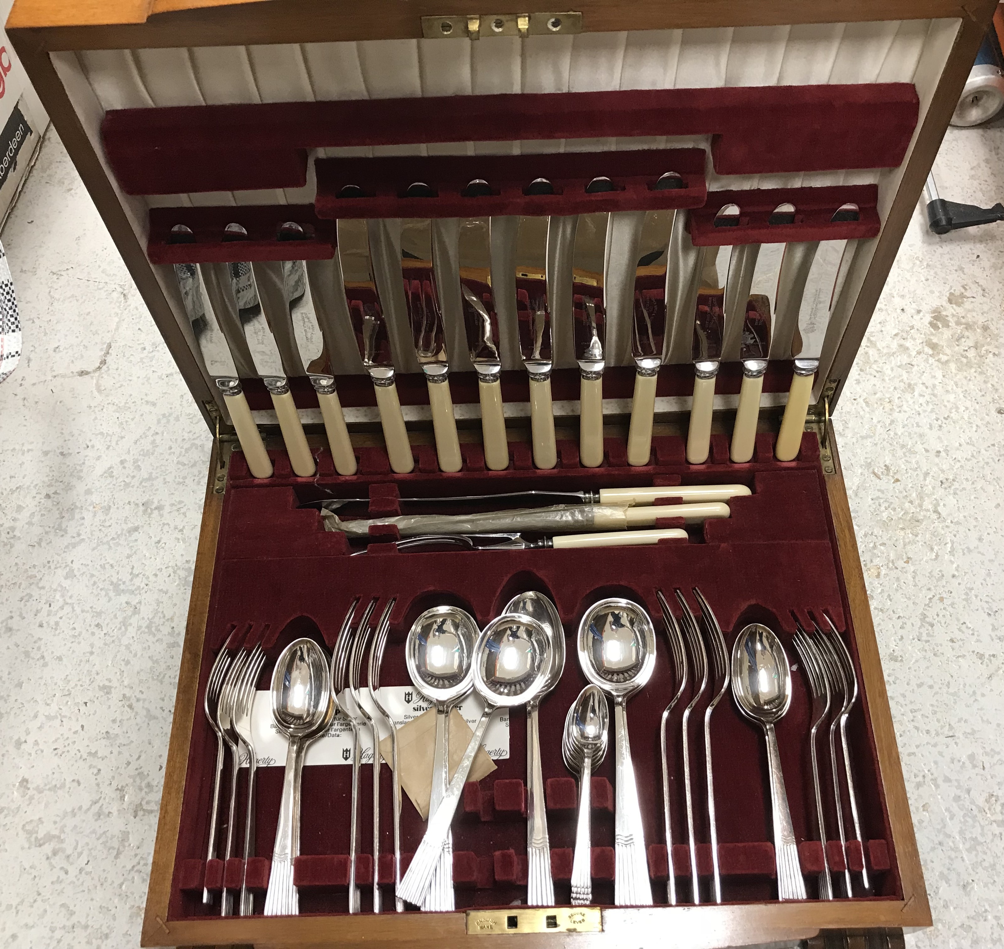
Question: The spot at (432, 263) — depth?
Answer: Around 36 inches.

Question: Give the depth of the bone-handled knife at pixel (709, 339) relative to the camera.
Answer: Looks like 37 inches.

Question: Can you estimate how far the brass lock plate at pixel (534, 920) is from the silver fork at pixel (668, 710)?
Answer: Close to 7 inches.

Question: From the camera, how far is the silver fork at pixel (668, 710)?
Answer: 36 inches from the camera.

